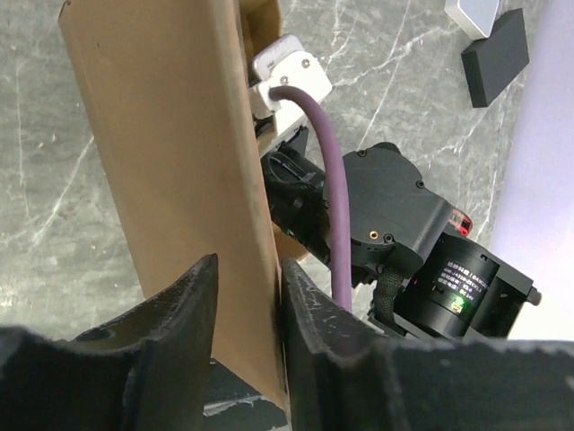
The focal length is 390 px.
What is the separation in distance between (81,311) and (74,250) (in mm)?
58

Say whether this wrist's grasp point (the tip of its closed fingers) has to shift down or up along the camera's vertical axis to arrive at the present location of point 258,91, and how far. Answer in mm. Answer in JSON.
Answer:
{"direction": "up", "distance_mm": 90}

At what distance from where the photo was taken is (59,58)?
309mm

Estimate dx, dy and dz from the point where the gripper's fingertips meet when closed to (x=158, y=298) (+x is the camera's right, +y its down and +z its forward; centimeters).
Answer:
(-1.8, 0.3, -5.2)

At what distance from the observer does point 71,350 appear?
0.127 ft

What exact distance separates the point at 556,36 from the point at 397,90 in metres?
0.487

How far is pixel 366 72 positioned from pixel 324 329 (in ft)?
1.637

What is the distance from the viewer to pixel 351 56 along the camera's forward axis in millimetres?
500

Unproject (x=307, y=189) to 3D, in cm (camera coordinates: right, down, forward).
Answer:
(1.4, -1.8, 28.2)

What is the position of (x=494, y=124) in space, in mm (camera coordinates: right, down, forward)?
(387, -170, 742)

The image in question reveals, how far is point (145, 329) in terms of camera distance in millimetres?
77

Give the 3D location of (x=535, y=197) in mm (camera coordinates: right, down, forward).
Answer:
(501, -37, 804)

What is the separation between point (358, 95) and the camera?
0.518 m

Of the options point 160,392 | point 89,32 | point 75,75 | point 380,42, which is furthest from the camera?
point 380,42

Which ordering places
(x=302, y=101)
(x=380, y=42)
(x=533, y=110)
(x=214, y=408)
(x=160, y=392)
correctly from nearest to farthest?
(x=160, y=392), (x=302, y=101), (x=214, y=408), (x=380, y=42), (x=533, y=110)

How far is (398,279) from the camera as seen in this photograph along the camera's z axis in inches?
9.67

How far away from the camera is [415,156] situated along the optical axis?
0.612 m

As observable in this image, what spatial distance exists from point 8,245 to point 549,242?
2.890 feet

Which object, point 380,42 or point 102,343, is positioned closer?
point 102,343

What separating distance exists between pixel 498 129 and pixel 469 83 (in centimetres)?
14.0

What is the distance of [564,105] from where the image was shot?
781mm

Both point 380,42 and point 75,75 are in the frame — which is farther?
point 380,42

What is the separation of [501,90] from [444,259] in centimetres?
56.2

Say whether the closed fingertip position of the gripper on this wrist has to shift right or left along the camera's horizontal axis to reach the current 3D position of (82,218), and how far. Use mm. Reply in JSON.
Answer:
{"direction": "left", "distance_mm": 170}

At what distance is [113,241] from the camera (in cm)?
35.8

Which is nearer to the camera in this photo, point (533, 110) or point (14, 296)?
point (14, 296)

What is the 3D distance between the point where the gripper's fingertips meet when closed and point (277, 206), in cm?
14.6
